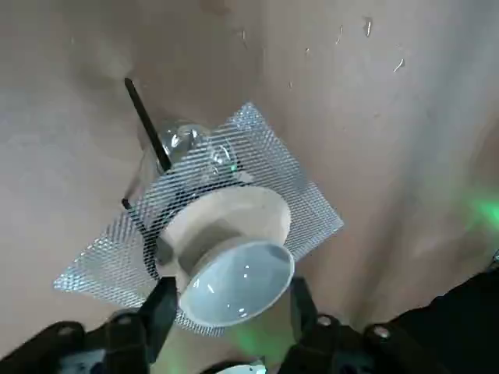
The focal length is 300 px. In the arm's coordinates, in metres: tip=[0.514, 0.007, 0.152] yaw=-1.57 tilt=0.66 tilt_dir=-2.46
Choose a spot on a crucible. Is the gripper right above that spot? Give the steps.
Crucible: at (234, 269)
Spot straight below the gripper: (234, 289)
Gap right in the image ≈ 0.000 m
Gap up in the image ≈ 0.015 m
Image right, in the arm's axes = (cos(yaw), sin(yaw)) = (cos(-1.57), sin(-1.57)) = (0.001, -1.000)
Image up, in the arm's axes = (-sin(yaw), cos(yaw)) = (1.000, 0.001)
Move = gap right * image right + gap up * image up = 0.000 * (0.001, -1.000) + 0.015 * (1.000, 0.001) = (0.015, 0.000) m
New position = tip + move = (0.514, 0.007) + (0.015, 0.000) = (0.529, 0.007) m
Distance to move = sqrt(0.015^2 + 0.000^2) = 0.015 m
Lined up (within 0.02 m)? 0.015 < 0.02, so yes
